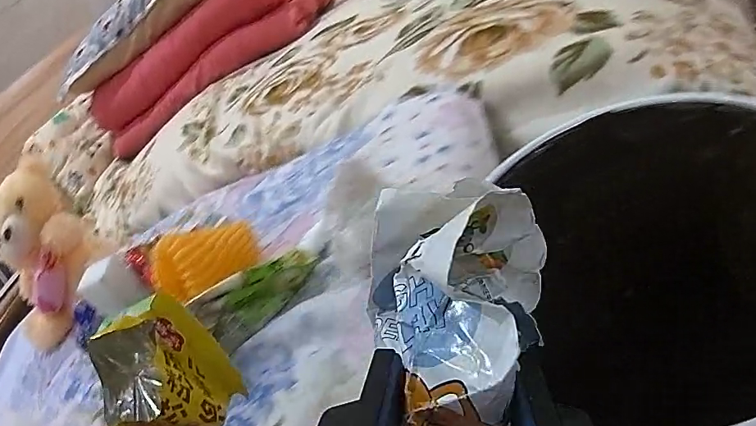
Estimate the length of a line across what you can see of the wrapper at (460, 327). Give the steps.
True size ≈ 4.0 cm
Opposite edges: (373, 321), (538, 333)
Size in pixels = sqrt((538 - 373)^2 + (333 - 321)^2) = 165 px
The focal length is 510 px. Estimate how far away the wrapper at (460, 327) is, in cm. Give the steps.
Depth = focal length * true size / size in pixels = 510 * 4.0 / 165 = 12.4 cm
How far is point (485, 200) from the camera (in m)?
0.121
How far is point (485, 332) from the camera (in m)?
0.109
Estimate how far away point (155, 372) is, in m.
0.163
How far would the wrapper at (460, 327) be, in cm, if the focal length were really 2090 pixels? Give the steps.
Depth = focal length * true size / size in pixels = 2090 * 4.0 / 165 = 50.7 cm
